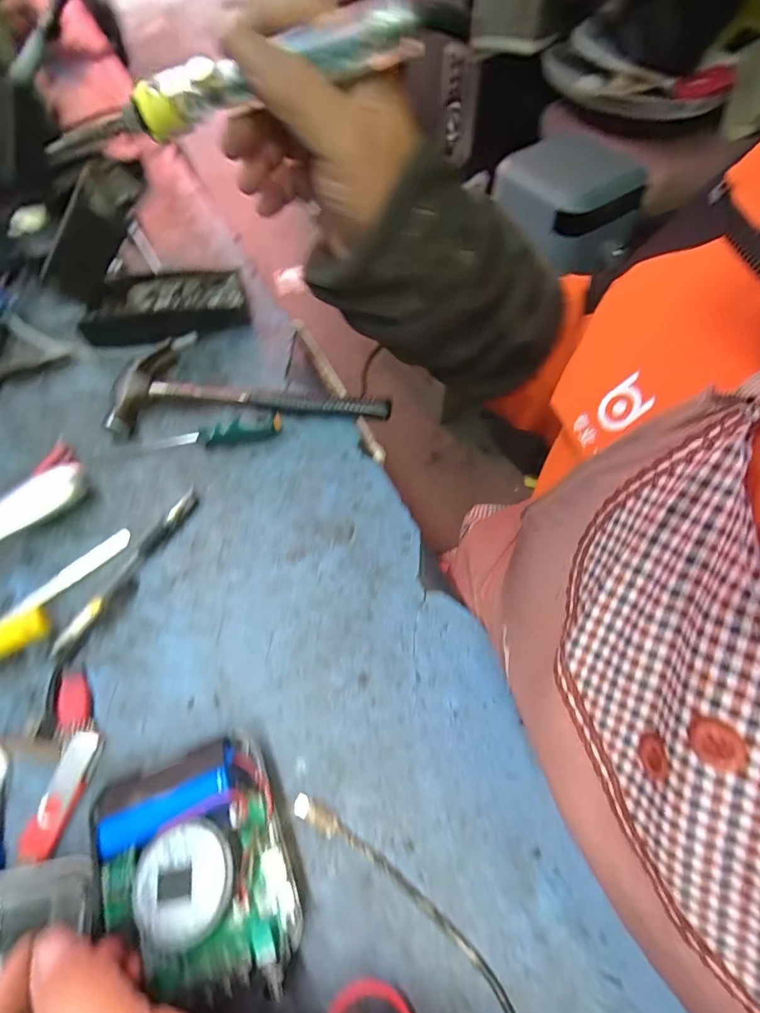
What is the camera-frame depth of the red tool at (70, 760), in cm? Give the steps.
Edges: (82, 670), (38, 863)
Real size across the view ≈ 12.1 cm
Apparent size = √((82 - 38)² + (863 - 670)²) = 198 px
Focal length ≈ 480 px
Distance = focal length · real size / apparent size = 480 · 12.1 / 198 = 29.3 cm
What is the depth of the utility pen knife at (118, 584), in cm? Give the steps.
Edges: (195, 490), (54, 661)
Real size across the view ≈ 16.4 cm
Apparent size = √((195 - 54)² + (661 - 490)²) = 222 px
Distance = focal length · real size / apparent size = 480 · 16.4 / 222 = 35.5 cm
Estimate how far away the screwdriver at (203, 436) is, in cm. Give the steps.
Edges: (140, 449), (282, 423)
Real size across the view ≈ 12.5 cm
Apparent size = √((282 - 140)² + (449 - 423)²) = 144 px
Distance = focal length · real size / apparent size = 480 · 12.5 / 144 = 41.7 cm
